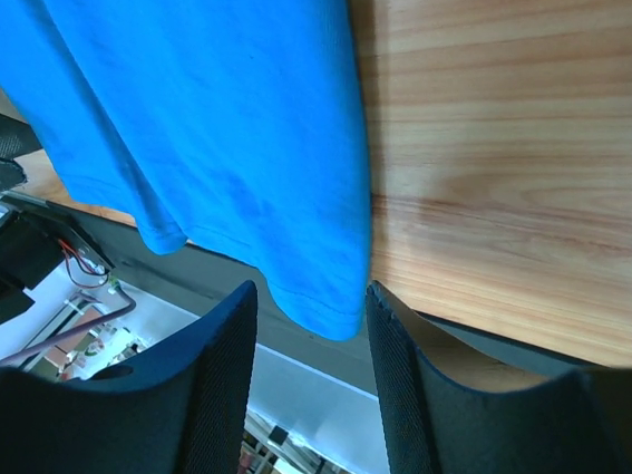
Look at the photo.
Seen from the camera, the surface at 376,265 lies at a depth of 7in.
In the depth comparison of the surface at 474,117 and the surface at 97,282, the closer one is the surface at 474,117.
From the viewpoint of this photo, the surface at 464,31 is 3in away.
